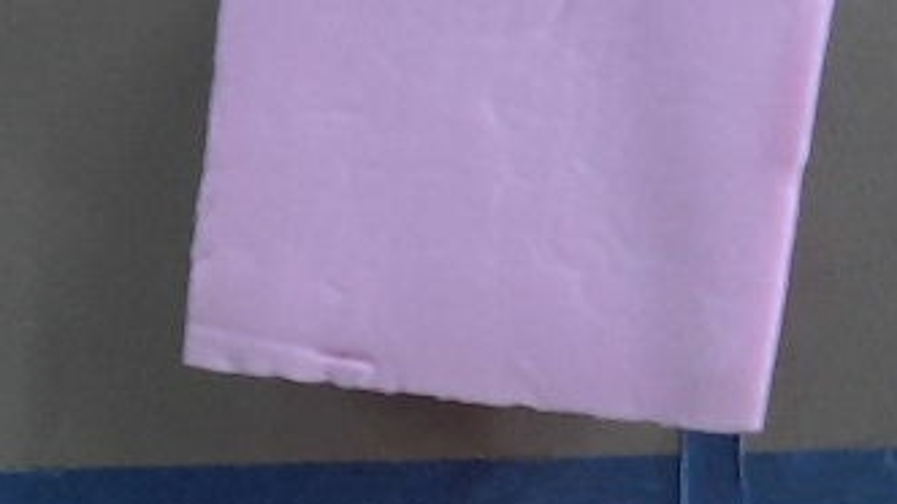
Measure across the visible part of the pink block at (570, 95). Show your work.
Actual span: about 6.0 cm
Edge pixels: (217, 54), (809, 123)
Apparent span = sqrt((809 - 217)^2 + (123 - 54)^2) = 596 px
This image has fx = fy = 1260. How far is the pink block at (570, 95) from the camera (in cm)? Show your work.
Depth = focal length * actual span / apparent span = 1260 * 6.0 / 596 = 12.7 cm
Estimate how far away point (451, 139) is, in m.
0.13
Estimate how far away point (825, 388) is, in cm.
18.4
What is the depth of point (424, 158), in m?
0.13
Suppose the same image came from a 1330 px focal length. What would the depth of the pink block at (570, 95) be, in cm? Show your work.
Depth = focal length * actual span / apparent span = 1330 * 6.0 / 596 = 13.4 cm
